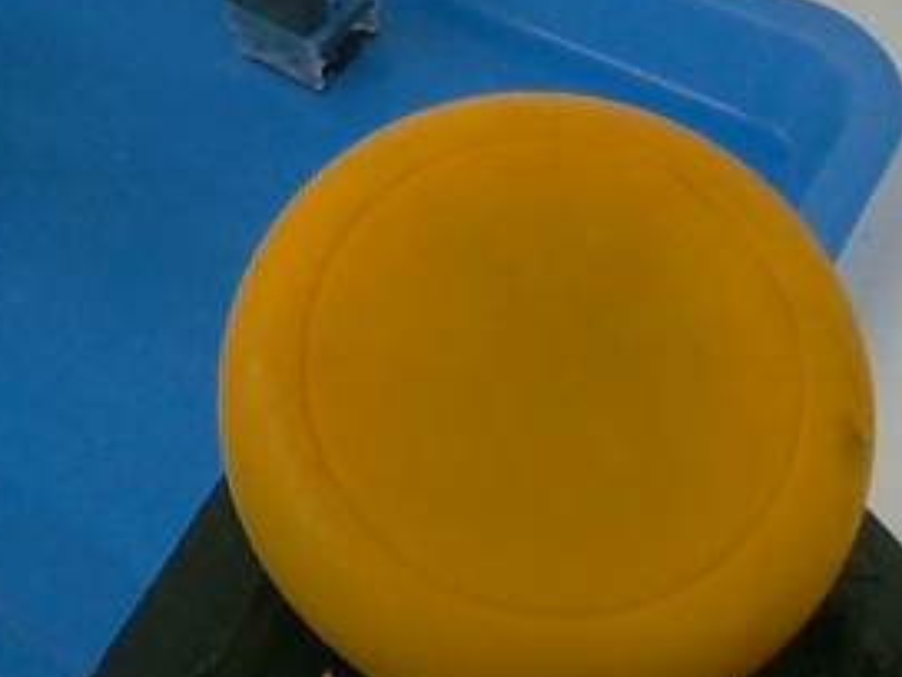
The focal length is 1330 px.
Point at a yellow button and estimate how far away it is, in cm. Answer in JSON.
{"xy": [548, 413], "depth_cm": 7.2}
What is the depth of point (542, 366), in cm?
7.3
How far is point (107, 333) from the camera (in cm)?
34.5
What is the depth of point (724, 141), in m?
0.364
